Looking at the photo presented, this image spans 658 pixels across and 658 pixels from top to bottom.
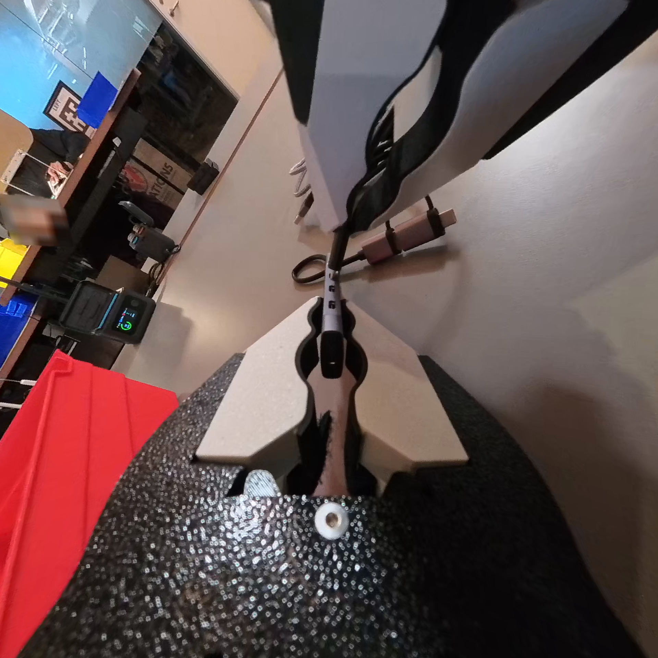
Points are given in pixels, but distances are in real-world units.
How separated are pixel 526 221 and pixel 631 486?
114mm

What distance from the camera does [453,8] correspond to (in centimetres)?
6.8

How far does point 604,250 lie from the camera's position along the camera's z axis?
11.3 centimetres

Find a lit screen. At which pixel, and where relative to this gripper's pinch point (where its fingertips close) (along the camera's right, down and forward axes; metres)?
(127, 319), offset (-0.299, 0.002, 0.258)

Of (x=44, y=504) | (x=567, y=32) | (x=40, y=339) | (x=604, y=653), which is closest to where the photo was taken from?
(x=604, y=653)

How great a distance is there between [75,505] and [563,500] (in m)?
0.215

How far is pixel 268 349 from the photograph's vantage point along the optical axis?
0.097 meters

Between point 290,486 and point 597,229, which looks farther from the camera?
point 290,486

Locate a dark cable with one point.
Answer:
(402, 238)

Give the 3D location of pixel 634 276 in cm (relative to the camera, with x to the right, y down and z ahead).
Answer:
(11.6, -2.0, 10.5)

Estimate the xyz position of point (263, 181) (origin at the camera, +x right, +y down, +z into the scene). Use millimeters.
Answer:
(-85, -191, 357)

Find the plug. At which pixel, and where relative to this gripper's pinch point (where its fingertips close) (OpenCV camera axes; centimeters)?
(336,247), offset (0.4, -2.5, -1.5)

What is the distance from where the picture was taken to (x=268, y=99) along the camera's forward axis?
47.3 cm

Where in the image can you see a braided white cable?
(301, 178)

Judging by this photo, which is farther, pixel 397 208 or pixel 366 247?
pixel 366 247

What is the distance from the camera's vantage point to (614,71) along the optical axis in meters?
0.137

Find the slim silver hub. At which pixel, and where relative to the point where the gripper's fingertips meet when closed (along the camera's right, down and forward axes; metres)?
(330, 313), offset (0.000, 0.009, -0.040)

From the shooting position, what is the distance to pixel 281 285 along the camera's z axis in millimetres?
247

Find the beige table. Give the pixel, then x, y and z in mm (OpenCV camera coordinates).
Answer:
(534, 284), at (93, -20, 125)

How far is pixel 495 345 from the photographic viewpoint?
0.125 meters

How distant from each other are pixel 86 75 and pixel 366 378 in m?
4.178

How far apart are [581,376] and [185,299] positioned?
402mm

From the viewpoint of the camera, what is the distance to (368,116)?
75mm
